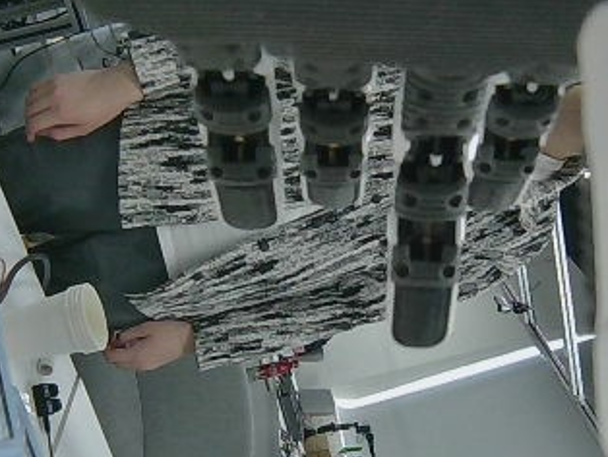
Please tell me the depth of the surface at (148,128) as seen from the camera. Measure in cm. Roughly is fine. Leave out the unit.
133
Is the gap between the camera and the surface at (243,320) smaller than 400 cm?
Yes
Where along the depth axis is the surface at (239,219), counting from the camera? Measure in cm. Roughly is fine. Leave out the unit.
22
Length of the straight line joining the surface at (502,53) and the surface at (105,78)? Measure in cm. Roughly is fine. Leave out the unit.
124
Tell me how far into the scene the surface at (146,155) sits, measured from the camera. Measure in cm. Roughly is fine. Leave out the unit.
135
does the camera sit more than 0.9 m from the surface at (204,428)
Yes
